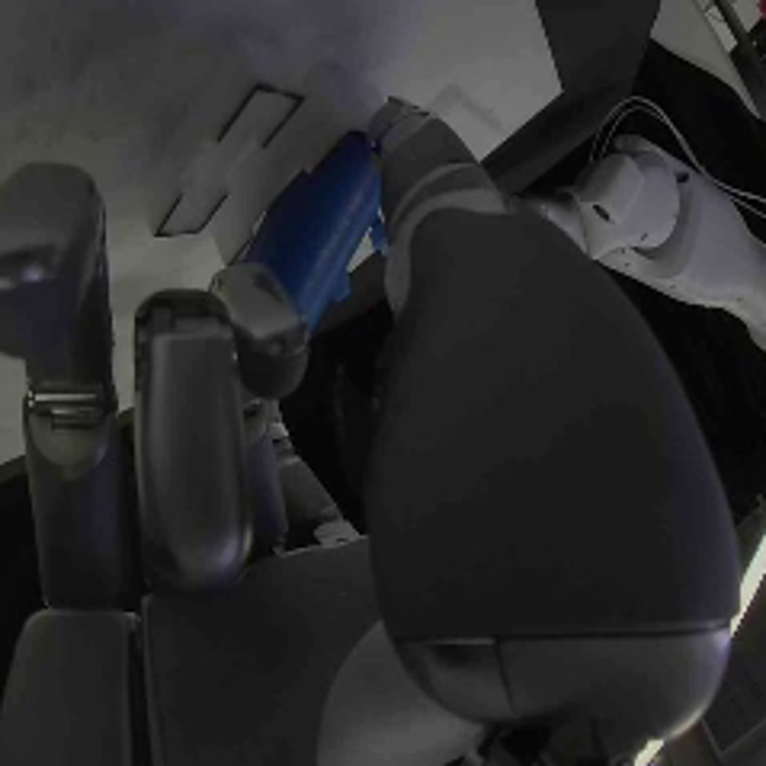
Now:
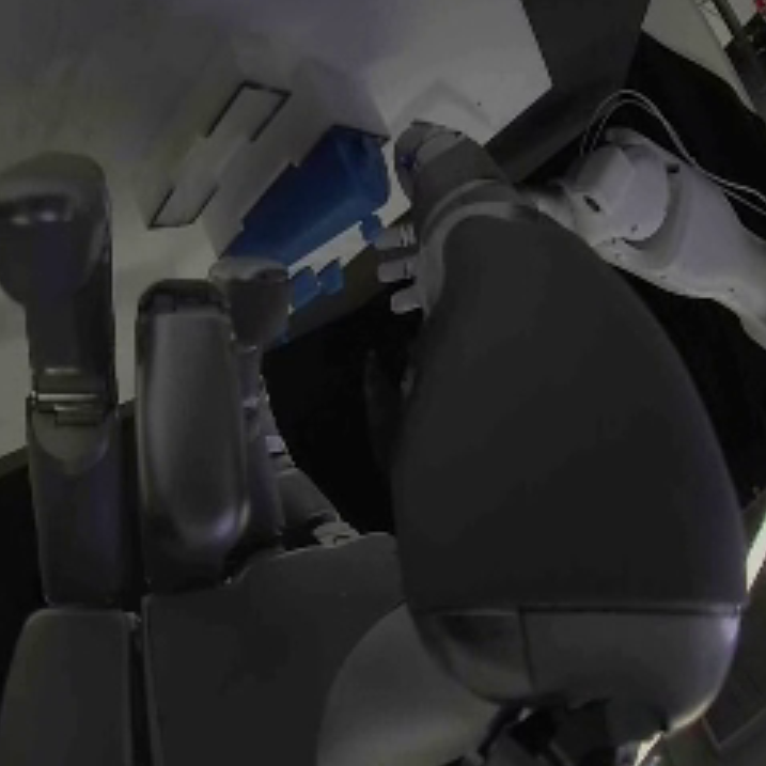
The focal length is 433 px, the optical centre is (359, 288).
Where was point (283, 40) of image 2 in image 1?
[296, 43]
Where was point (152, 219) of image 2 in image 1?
[159, 227]
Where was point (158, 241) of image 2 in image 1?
[164, 249]
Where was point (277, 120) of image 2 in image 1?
[290, 125]
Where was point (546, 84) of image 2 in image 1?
[556, 90]
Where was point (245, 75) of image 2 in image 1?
[258, 78]
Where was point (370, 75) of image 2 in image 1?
[381, 79]
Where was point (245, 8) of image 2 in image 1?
[257, 9]
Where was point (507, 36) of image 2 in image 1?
[520, 42]
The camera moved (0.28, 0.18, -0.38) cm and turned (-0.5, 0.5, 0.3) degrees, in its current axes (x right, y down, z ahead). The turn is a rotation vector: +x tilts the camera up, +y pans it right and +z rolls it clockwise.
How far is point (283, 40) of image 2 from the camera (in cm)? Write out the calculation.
Same point in image 1: (296, 43)
Lens distortion: too large to triangulate
Estimated depth ~ 11.0 cm
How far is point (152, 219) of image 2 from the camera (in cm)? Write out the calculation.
Same point in image 1: (159, 227)
Lens distortion: too large to triangulate
Estimated depth ~ 12.3 cm
